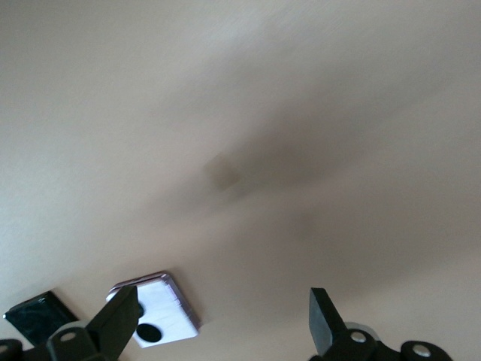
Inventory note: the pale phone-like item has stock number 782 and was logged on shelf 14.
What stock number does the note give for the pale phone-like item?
Its stock number is 782.
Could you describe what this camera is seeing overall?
Two dark gripper fingers reach in from the bottom corners over a plain, beige-grey surface. Near the left finger are a dark, glossy, phone-like object and a pale one with black round spots. The rest of the surface is mostly bare, with soft shadows across it.
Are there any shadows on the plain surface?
Yes, a soft, dark shadow stretches across it.
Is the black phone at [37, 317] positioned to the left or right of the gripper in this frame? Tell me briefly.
Hmm, left.
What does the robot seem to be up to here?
It may be about to pick up one of the phone-like objects, though the gripper isn't holding anything yet.
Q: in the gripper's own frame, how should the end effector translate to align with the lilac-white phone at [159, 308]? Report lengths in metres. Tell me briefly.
I'd say 0.079 m left and 0.084 m down.
